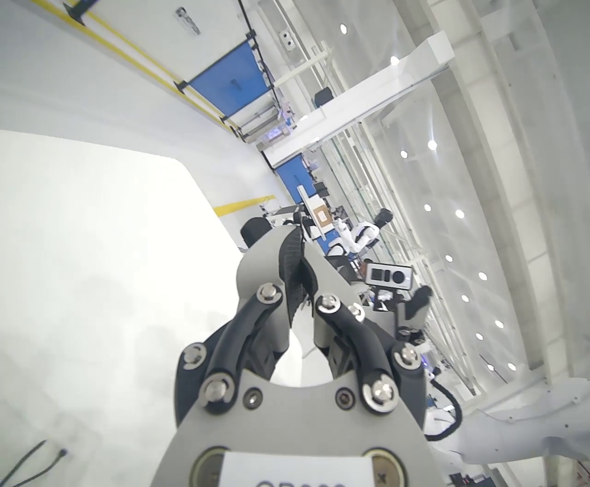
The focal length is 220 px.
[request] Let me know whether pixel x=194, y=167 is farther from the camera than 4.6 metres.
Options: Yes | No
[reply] No
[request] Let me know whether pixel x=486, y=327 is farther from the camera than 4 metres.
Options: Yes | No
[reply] Yes
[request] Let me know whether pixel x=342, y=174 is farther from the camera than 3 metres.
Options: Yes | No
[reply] Yes
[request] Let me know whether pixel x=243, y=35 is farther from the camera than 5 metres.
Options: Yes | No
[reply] No
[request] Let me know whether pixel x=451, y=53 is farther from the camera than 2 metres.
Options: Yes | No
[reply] Yes
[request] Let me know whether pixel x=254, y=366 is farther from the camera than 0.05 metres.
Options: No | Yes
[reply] Yes
